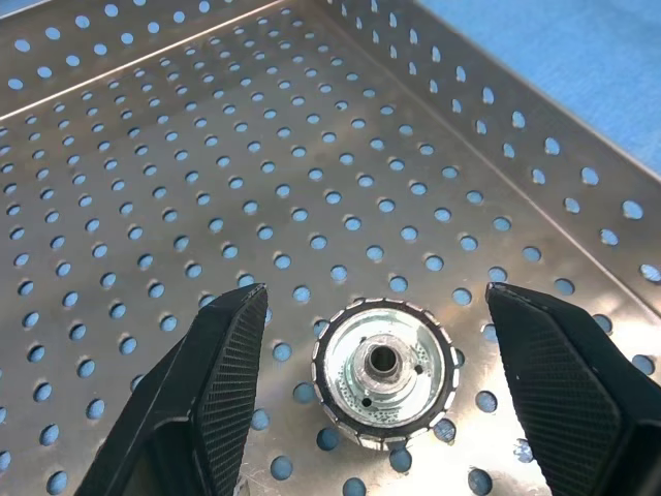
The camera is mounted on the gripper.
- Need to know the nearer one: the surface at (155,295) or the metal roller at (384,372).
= metal roller at (384,372)
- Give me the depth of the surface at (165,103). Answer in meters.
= 0.238
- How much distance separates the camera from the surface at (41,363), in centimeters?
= 17.0
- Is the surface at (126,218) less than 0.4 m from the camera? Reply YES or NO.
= YES
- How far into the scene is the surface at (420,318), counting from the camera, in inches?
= 5.3
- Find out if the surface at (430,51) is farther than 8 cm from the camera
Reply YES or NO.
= YES
